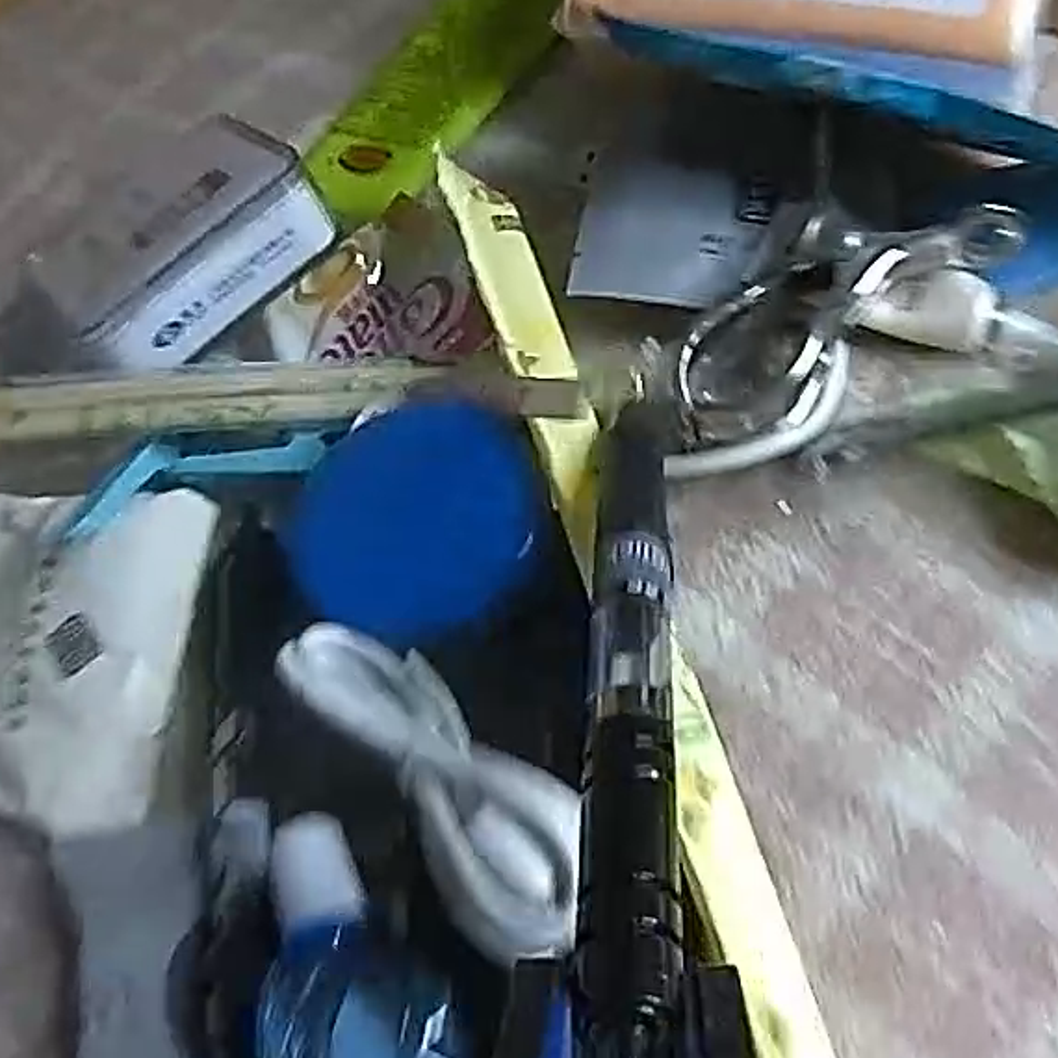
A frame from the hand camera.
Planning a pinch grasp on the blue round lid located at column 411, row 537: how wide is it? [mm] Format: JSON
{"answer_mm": 49}

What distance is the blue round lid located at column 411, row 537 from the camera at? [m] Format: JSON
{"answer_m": 0.202}

